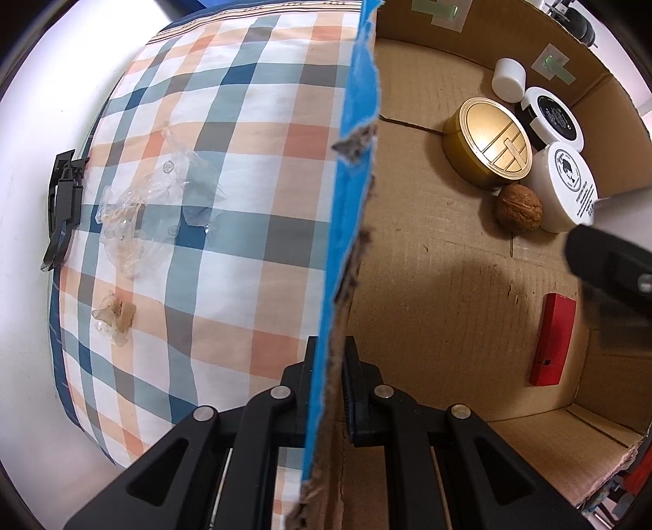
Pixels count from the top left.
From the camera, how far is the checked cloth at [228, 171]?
It's 6.2 in away.
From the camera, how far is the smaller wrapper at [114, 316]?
It's 5.8 in away.
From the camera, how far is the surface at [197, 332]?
It's 6.1 in away.
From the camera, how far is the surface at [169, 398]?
It's 6.0 in away.
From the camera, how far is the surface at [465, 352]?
It's 6.2 in away.
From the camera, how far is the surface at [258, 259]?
It's 6.1 in away.
